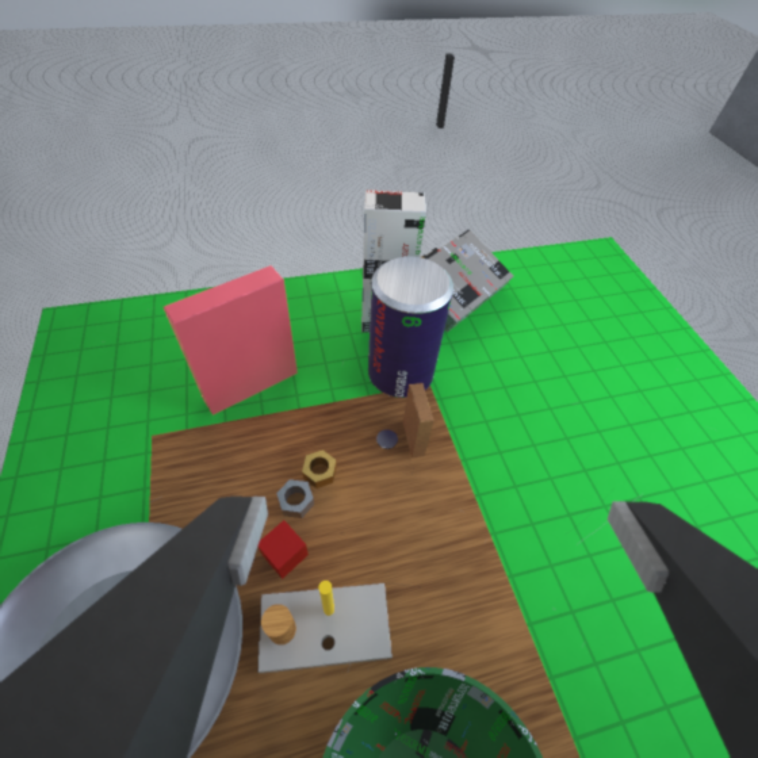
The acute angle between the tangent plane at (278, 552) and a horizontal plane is 1°.
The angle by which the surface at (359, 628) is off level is 0°.
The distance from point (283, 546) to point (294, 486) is 54mm.
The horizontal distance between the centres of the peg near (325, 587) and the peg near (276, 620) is 33mm.
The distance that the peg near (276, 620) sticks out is 33mm.
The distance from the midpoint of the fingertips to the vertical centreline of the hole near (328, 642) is 36mm.
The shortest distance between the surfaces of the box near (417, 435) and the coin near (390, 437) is 8mm.
